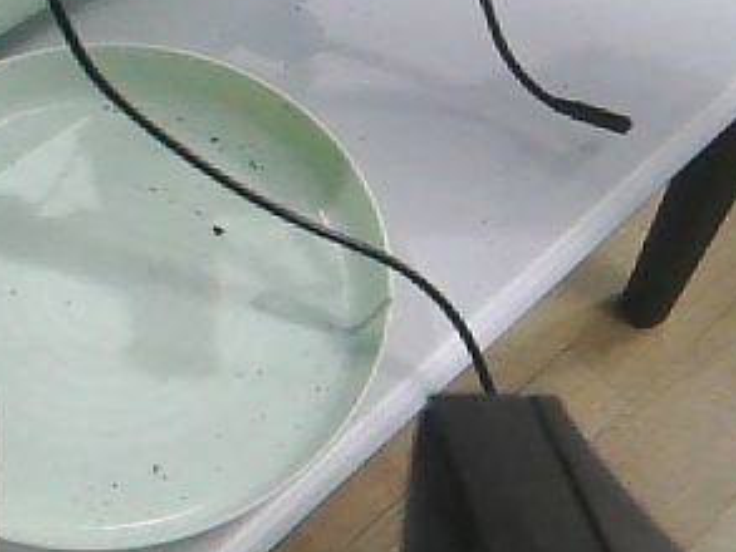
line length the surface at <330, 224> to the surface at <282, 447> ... 0.083 metres.
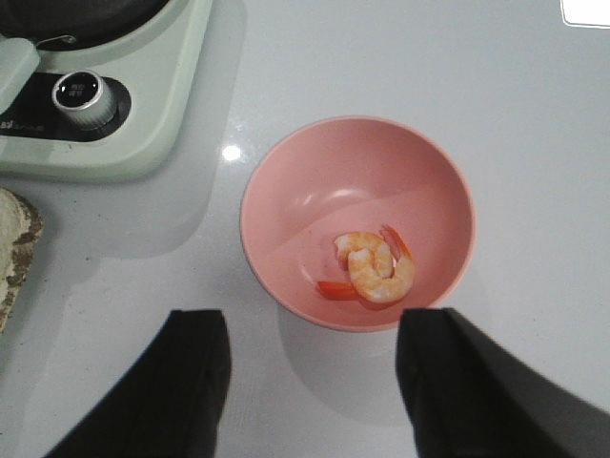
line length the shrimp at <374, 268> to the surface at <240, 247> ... 0.096 metres.
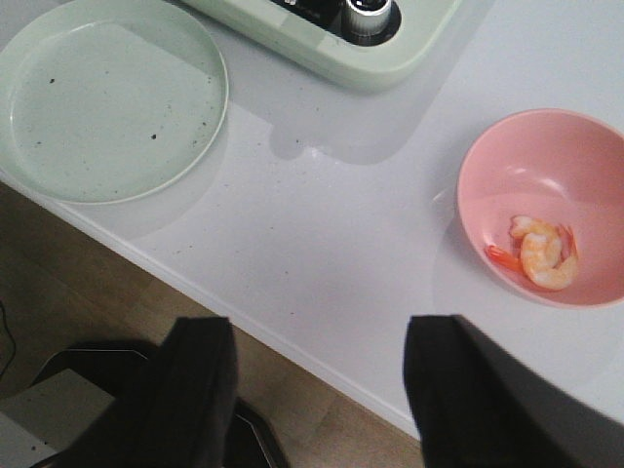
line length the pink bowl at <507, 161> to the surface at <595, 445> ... 0.311 metres.
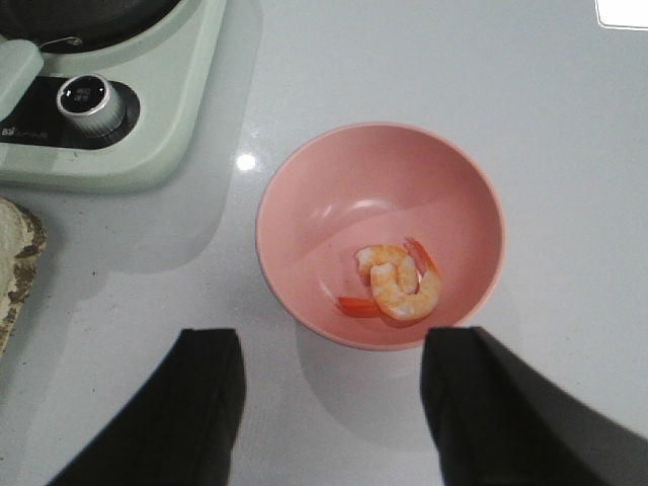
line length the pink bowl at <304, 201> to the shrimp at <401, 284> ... 0.077 metres.
